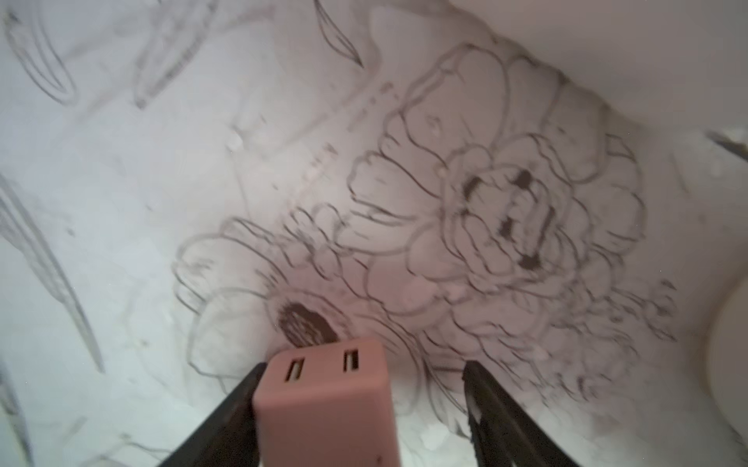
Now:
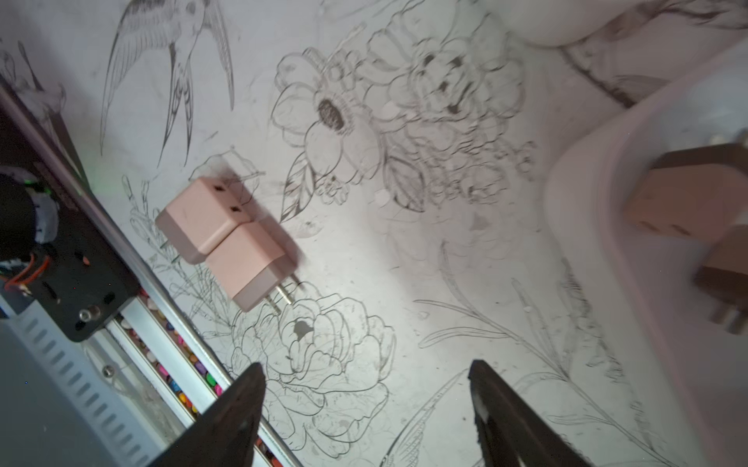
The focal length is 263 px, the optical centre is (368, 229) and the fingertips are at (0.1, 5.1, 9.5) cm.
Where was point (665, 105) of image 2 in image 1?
out of view
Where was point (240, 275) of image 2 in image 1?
out of view
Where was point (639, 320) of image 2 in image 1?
out of view
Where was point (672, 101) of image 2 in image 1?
out of view
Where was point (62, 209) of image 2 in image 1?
out of view
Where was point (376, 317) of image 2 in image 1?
out of view
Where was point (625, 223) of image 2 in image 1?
out of view
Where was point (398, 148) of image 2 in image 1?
[446, 352]
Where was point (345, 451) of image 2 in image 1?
out of view
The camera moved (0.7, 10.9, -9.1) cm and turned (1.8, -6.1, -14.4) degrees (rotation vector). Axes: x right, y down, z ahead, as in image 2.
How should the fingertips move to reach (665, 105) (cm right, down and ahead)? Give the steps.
In image 1: out of view, so can't triangulate
Depth ≈ 11.4 cm
Right of the camera ≈ 12.9 cm
Down from the camera ≈ -5.0 cm
Offset = (right, down, depth) - fingertips = (12.9, -5.0, 11.4) - (0.1, 5.1, 9.5) = (12.8, -10.1, 1.9) cm
Between the fingers? no
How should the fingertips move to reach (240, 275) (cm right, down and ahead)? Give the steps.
In image 1: out of view, so can't triangulate
Depth ≈ 17.7 cm
Right of the camera ≈ -8.6 cm
Down from the camera ≈ 2.9 cm
Offset = (right, down, depth) - fingertips = (-8.6, 2.9, 17.7) - (0.1, 5.1, 9.5) = (-8.7, -2.2, 8.2) cm
Between the fingers? no
